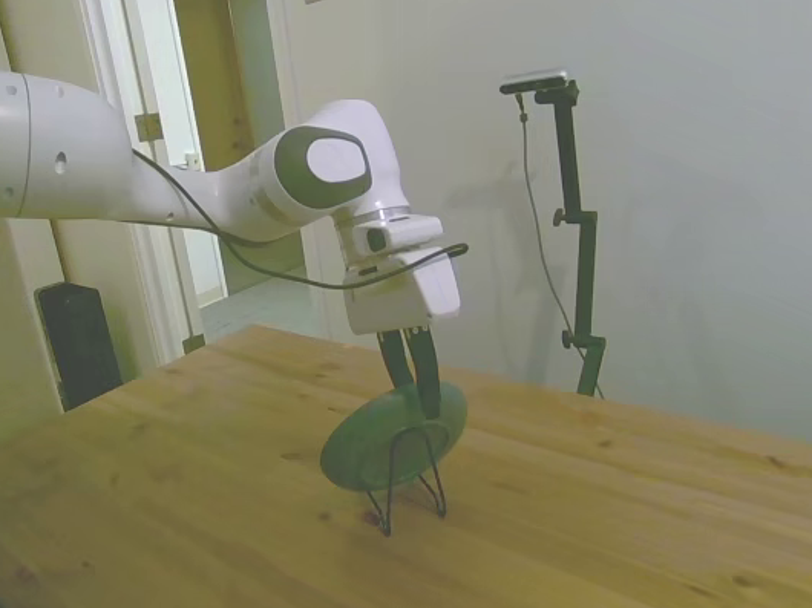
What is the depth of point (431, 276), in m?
0.572
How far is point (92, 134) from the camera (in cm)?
44.8
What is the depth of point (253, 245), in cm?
68.3
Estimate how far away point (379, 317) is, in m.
0.666
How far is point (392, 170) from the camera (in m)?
0.647
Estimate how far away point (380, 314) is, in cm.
66.1
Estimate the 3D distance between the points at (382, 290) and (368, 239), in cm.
6.7
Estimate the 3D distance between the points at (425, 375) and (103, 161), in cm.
36.7
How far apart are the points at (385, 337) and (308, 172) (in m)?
0.220
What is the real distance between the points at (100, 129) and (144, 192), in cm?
12.6
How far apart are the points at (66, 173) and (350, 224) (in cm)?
29.0
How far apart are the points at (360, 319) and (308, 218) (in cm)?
16.8
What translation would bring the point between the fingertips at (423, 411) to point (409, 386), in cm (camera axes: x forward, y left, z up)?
2.7, 1.2, 2.1
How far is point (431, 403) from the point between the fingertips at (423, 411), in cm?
3.7
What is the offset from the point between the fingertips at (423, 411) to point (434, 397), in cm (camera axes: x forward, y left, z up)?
-3.2, -0.7, 2.2
